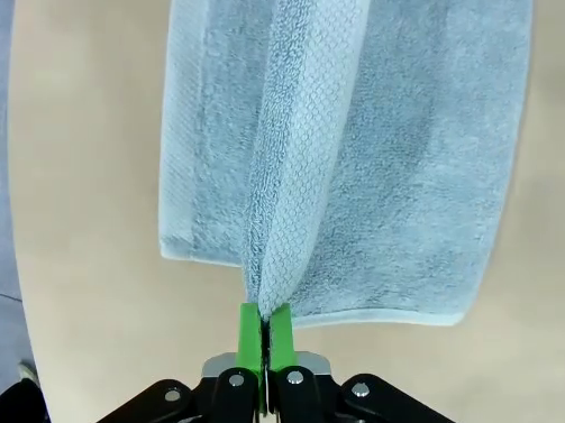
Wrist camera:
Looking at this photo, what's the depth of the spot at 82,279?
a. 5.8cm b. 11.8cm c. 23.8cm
c
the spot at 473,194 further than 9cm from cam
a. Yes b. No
a
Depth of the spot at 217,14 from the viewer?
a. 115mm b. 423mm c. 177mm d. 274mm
c
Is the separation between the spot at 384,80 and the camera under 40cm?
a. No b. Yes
b
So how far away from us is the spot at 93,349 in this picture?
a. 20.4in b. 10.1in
b
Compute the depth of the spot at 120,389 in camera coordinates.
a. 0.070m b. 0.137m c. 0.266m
c
